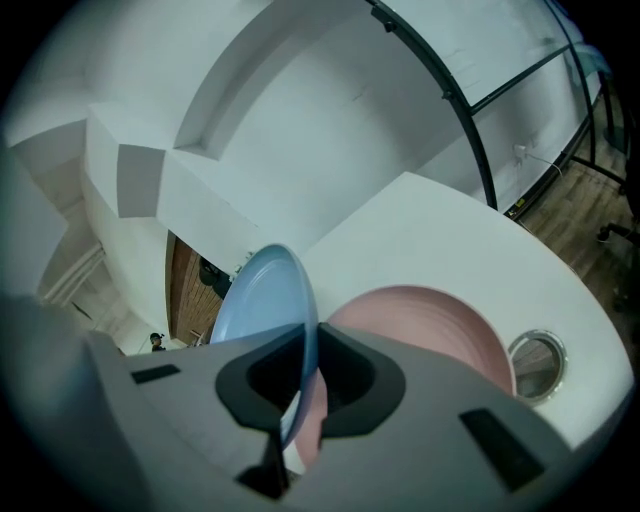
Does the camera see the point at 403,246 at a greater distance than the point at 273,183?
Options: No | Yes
No

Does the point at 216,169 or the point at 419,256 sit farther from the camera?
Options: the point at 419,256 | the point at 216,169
the point at 216,169

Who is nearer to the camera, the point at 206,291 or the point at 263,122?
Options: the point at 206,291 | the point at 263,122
the point at 263,122

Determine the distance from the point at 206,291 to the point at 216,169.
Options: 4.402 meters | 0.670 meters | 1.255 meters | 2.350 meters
1.255 meters

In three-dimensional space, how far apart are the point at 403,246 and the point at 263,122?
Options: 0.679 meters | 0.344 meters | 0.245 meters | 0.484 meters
0.679 meters

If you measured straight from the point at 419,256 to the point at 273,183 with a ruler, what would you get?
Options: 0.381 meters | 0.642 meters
0.642 meters

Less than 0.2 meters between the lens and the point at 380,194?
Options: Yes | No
No

